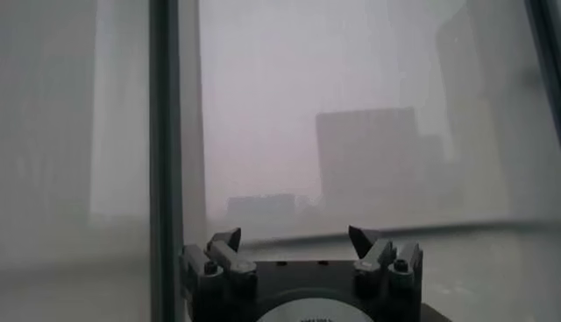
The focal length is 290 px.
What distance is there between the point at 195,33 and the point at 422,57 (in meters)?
0.786

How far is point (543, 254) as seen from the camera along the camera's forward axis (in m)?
0.858

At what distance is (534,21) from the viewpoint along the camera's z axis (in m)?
0.992

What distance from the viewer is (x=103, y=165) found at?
0.917 metres

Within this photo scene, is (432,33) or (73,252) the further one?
(432,33)

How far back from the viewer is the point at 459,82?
96.3cm

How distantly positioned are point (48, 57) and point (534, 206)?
164.4 cm

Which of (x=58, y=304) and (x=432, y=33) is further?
(x=432, y=33)

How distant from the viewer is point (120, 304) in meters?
0.840

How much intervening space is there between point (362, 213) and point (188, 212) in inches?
21.46

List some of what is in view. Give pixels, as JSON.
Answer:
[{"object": "frosted window", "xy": [351, 114]}]

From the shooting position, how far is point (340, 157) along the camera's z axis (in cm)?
92.6

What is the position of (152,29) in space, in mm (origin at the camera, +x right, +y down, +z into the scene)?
(-445, -467, 977)

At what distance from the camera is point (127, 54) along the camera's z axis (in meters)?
0.973

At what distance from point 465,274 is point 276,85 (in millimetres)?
828

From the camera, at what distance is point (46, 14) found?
98.6cm

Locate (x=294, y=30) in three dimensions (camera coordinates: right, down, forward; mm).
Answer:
(40, -472, 999)
